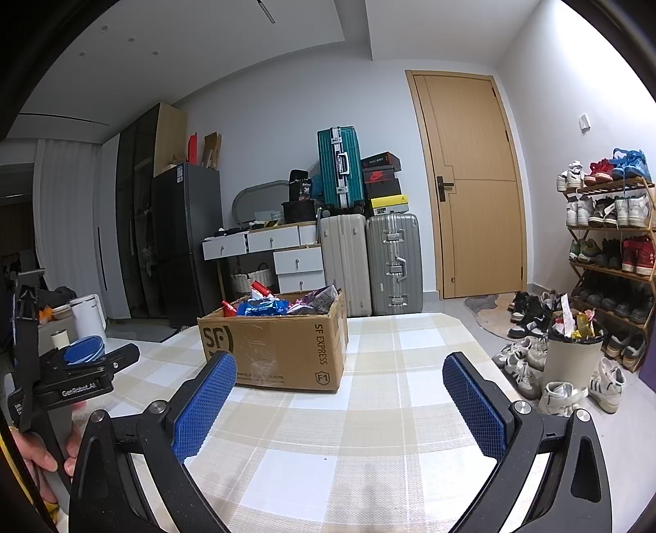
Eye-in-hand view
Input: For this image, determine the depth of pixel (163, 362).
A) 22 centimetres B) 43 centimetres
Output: B
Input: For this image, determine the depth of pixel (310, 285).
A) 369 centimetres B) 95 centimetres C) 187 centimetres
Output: C
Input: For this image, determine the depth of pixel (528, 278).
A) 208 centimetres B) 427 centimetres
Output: A
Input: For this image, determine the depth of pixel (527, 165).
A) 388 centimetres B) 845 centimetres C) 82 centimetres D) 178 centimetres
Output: D
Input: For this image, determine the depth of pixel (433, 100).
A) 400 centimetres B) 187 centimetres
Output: B
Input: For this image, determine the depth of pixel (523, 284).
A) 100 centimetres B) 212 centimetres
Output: B
